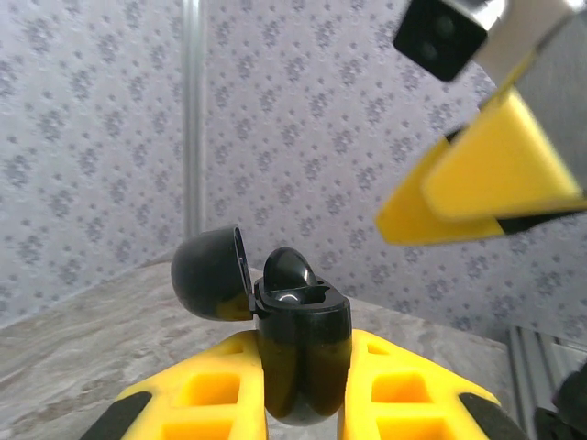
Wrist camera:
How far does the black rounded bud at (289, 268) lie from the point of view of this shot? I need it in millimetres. Looks like 91 mm.
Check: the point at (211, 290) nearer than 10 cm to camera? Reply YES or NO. YES
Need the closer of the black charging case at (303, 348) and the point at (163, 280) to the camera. Going with the black charging case at (303, 348).
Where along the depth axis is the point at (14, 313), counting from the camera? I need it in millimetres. 575 mm from the camera.
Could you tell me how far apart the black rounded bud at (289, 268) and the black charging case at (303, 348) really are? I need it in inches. Close to 1.0 in.
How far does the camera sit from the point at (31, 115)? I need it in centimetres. 54.3 cm, roughly.
